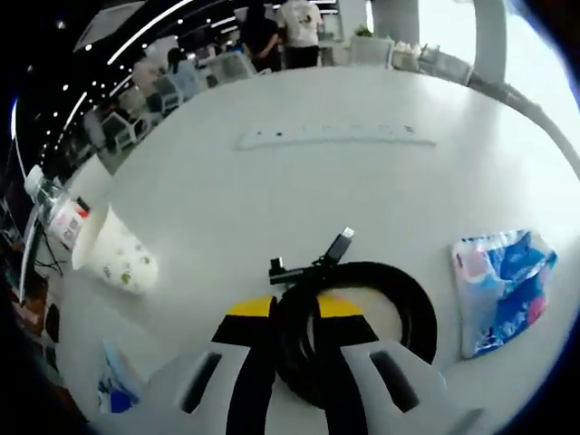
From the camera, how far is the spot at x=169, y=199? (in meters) 0.215 meters
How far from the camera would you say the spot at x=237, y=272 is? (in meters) 0.142 meters
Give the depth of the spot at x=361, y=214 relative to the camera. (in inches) 6.1 inches
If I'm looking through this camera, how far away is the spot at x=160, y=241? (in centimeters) 17.5 centimeters
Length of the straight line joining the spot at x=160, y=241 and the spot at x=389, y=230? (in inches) 8.9 inches
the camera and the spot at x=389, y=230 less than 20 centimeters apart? Yep
